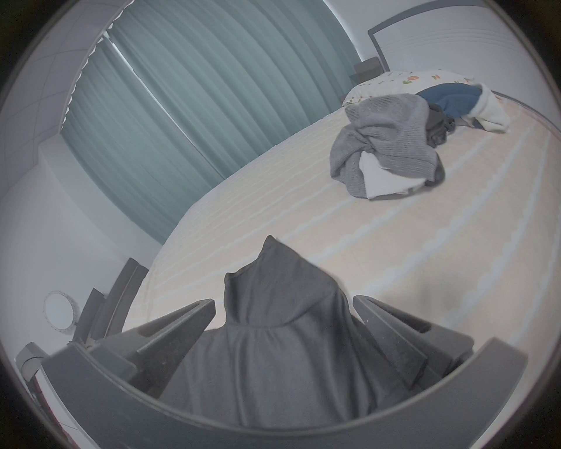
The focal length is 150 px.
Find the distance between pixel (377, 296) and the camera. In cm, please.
14.0 centimeters.
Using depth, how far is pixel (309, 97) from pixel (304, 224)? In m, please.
1.406 meters or so.
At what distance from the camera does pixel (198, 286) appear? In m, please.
That's 0.349 meters.
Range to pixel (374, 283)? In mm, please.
It's about 151 millimeters away.
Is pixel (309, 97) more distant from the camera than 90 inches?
no
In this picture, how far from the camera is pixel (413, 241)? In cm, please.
Somewhere near 15.0 centimeters.
